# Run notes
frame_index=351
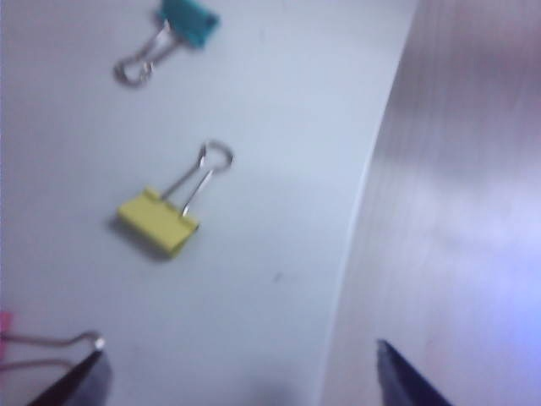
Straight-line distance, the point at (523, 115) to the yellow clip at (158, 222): 222 mm.
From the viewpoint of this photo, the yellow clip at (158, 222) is 139 mm away.
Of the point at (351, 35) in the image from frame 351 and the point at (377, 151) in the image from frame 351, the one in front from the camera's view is the point at (351, 35) in the image from frame 351.
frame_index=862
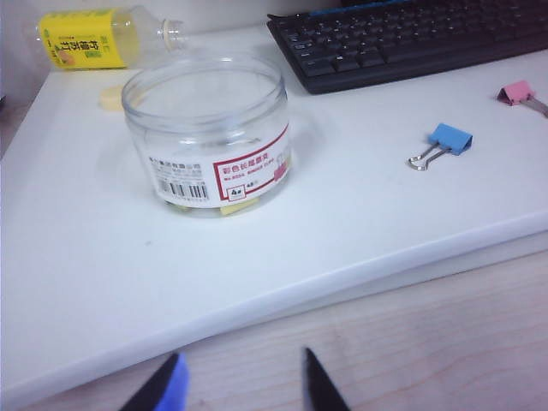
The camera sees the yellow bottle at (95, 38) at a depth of 414 mm.
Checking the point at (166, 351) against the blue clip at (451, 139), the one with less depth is the point at (166, 351).
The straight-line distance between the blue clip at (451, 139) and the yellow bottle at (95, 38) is 370 mm.
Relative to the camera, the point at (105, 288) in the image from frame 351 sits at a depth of 135 mm.
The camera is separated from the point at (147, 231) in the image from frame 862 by 237 mm.
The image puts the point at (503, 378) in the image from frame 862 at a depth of 212 mm.
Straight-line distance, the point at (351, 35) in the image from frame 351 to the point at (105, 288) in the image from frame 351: 145 mm.
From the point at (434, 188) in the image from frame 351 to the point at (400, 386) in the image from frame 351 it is 157 mm.
